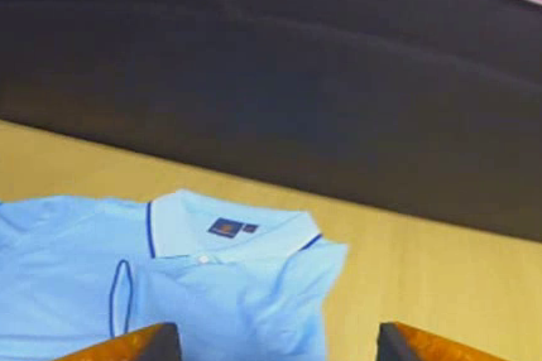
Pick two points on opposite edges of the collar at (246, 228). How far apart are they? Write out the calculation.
Actual size ≈ 19.0 cm
Edges: (146, 222), (320, 233)
Size in the image = √((320 − 146)² + (233 − 222)²) = 174 px
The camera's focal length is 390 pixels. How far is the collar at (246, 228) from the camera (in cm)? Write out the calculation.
Depth = focal length × actual size ÷ size in the image = 390 × 19.0 ÷ 174 = 42.6 cm
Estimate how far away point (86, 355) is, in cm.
10.8
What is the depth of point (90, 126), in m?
0.514
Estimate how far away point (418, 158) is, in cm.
40.2
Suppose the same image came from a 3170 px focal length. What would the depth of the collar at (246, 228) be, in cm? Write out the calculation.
Depth = focal length × actual size ÷ size in the image = 3170 × 19.0 ÷ 174 = 346.1 cm
